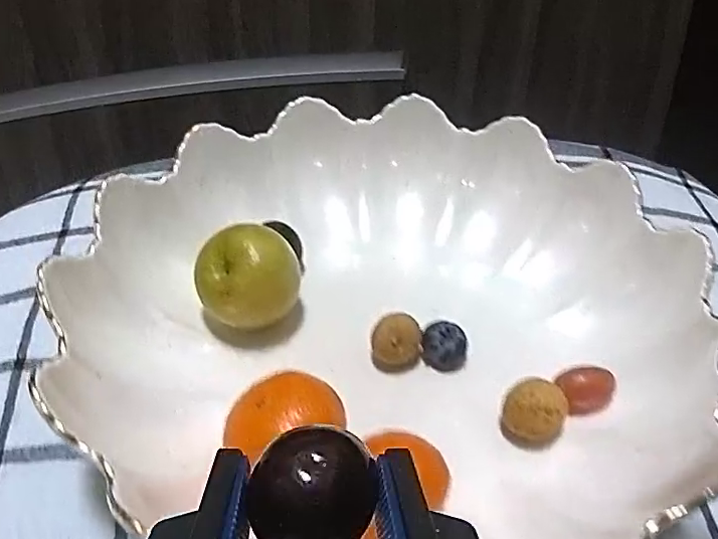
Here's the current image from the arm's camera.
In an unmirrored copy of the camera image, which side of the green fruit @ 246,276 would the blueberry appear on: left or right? Right.
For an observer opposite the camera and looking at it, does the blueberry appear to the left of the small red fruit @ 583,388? No.
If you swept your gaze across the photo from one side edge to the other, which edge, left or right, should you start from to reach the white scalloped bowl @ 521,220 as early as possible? Right.
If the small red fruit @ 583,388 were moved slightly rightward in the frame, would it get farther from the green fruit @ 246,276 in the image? Yes.
